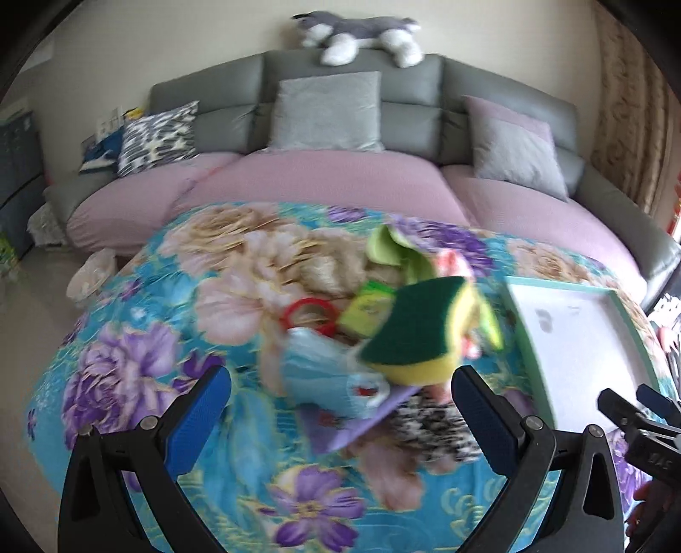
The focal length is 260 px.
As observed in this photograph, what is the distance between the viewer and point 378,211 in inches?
18.82

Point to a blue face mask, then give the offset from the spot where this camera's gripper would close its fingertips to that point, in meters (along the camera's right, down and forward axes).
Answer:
(323, 376), offset (-0.011, 0.025, 0.050)

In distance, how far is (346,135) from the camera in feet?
2.461

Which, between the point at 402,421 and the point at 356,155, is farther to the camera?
the point at 356,155

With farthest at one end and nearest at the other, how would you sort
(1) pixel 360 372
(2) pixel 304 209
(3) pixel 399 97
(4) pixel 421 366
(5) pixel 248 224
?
(3) pixel 399 97 → (2) pixel 304 209 → (5) pixel 248 224 → (1) pixel 360 372 → (4) pixel 421 366

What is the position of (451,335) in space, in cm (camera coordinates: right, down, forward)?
(7.7, 2.9, 16.6)

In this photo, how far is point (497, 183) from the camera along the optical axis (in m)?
0.666

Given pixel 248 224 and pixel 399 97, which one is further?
pixel 399 97

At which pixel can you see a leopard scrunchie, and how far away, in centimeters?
[433, 430], 17.6 centimeters

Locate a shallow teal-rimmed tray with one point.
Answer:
(634, 335)

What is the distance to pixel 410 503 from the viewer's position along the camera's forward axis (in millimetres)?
148

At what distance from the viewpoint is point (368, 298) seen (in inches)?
10.58

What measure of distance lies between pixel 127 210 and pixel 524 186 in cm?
132.0

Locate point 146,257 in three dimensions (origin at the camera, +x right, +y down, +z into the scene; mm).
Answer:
(-320, -59, 346)

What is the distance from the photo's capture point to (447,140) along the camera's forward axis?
2.758ft

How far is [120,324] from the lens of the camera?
24.9 centimetres

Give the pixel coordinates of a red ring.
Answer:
(308, 314)

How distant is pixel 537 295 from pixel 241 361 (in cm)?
39.5

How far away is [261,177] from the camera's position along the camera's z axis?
60.2 cm

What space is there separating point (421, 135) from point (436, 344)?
3.160ft

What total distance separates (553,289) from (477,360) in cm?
19.9

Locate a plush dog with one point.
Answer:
[357, 33]
